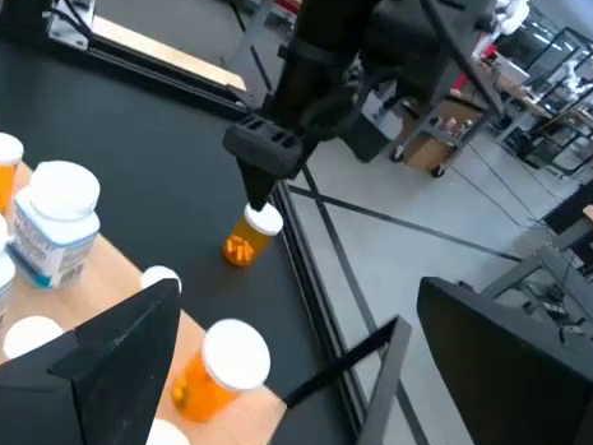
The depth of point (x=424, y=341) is 215.3 centimetres.
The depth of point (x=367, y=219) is 268.9 centimetres.
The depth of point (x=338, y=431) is 39.0 centimetres.
